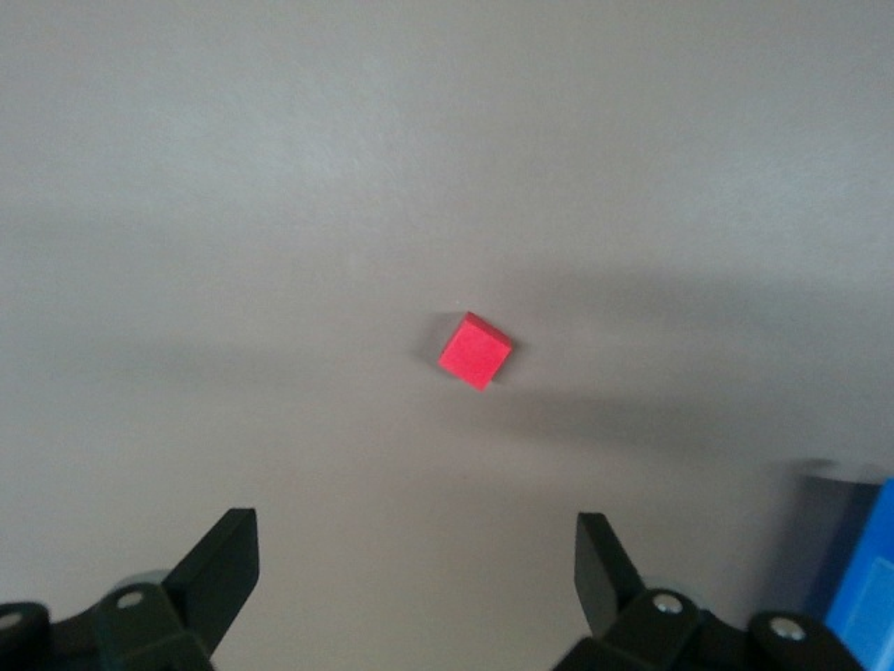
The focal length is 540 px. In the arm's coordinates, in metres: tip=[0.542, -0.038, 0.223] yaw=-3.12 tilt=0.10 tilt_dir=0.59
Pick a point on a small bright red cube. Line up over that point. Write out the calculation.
Small bright red cube: pixel (477, 350)
Spot straight below the gripper: (464, 382)
Offset right in the picture ≈ 0.010 m
Offset up in the picture ≈ 0.028 m
Picture right, in the arm's axes = (cos(yaw), sin(yaw)) = (cos(-3.12), sin(-3.12)) = (-1.000, -0.022)
Picture up, in the arm's axes = (-sin(yaw), cos(yaw)) = (0.022, -1.000)
Move = offset right · picture right + offset up · picture up = 0.010 · (-1.000, -0.022) + 0.028 · (0.022, -1.000) = (-0.009, -0.028) m
Target = tip + move = (0.542, -0.038) + (-0.009, -0.028) = (0.533, -0.066) m
Distance to move = √((-0.009)² + (-0.028)²) = 0.029 m
Lined up before the move (within 0.02 m)? 0.029 ≥ 0.02, so no
